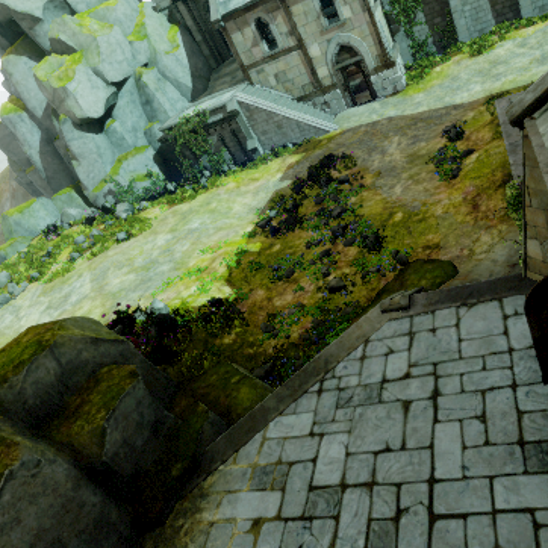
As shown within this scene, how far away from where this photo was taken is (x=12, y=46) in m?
34.1

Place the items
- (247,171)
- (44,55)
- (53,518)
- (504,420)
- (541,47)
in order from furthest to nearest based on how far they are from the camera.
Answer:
1. (44,55)
2. (247,171)
3. (541,47)
4. (53,518)
5. (504,420)

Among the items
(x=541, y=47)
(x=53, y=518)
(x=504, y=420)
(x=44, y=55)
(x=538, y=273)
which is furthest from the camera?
(x=44, y=55)

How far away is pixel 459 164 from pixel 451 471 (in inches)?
490

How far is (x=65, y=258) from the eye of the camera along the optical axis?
88.9 ft

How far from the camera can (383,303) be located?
1165cm

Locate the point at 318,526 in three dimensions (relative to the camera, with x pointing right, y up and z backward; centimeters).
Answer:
(80, -425, -828)

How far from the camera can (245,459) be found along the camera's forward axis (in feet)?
33.7

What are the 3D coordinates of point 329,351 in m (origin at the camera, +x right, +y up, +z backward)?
(1.36, -1.84, -11.45)

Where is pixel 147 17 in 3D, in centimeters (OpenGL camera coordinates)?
(-799, 1669, -3243)

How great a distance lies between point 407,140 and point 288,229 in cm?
744

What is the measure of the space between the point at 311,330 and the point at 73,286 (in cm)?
1320

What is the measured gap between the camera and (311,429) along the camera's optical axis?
32.8 feet

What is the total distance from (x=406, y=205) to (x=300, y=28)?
15367 millimetres

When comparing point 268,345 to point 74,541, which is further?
point 268,345

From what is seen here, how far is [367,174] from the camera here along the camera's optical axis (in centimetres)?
2083

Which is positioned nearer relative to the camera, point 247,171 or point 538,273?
point 538,273

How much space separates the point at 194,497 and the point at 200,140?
23.9 metres

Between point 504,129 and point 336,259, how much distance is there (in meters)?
7.40

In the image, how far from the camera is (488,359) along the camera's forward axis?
356 inches

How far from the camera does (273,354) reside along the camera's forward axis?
47.5 ft

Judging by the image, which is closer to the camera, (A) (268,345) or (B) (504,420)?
(B) (504,420)

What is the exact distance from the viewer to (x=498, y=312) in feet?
32.1
